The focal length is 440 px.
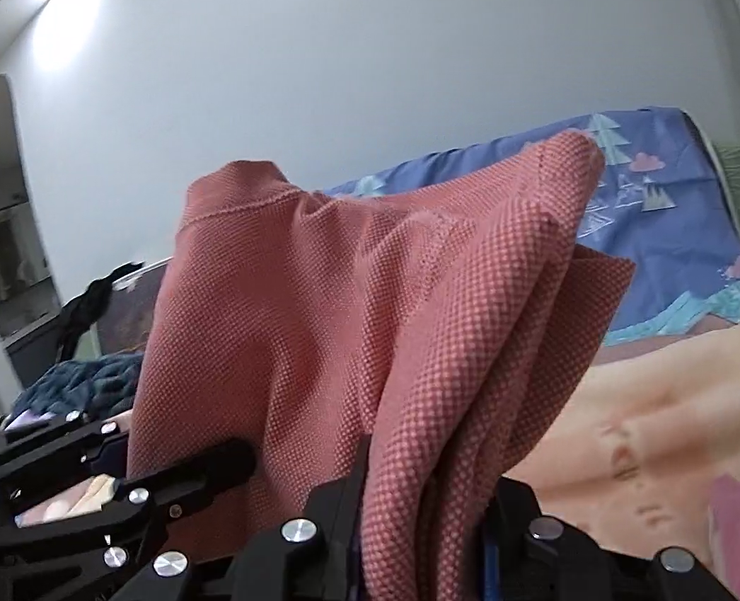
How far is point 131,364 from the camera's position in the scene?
3.908ft

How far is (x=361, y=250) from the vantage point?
0.17 metres

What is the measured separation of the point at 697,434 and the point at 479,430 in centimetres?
43.5

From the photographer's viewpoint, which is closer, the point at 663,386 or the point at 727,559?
the point at 727,559

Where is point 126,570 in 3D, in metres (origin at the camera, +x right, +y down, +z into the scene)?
(-0.075, 0.075, 0.094)

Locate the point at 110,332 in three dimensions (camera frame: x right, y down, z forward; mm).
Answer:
(-925, 91, 1341)

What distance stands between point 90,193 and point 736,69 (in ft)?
7.63

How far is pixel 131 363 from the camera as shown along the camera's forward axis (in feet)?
3.92

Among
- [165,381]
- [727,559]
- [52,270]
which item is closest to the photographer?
[165,381]

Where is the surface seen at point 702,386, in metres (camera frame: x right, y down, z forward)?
(0.375, 0.092, 0.381)

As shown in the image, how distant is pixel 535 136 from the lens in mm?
933

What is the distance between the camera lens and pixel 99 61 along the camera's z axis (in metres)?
1.33

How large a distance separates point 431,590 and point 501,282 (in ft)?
0.23

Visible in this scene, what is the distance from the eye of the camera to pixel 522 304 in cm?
8.8

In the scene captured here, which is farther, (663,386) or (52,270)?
(52,270)

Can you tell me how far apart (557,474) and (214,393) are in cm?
38.3

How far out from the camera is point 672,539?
0.865ft

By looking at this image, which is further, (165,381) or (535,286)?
(165,381)

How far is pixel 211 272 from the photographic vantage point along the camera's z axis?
170mm

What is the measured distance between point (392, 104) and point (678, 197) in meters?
0.77

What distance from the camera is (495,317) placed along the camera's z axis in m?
0.09

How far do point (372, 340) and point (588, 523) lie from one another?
0.34m

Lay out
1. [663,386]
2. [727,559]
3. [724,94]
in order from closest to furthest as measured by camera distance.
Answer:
[727,559]
[663,386]
[724,94]
